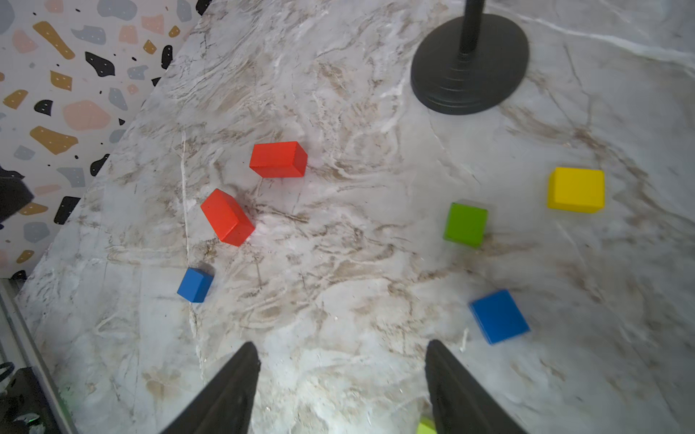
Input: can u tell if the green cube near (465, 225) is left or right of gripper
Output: Right
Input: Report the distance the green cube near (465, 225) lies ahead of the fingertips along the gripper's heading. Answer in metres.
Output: 0.119 metres
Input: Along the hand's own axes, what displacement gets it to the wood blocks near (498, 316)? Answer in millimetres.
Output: 119 millimetres right, 58 millimetres down, 67 millimetres forward
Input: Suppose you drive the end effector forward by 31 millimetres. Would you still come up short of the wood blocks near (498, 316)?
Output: Yes
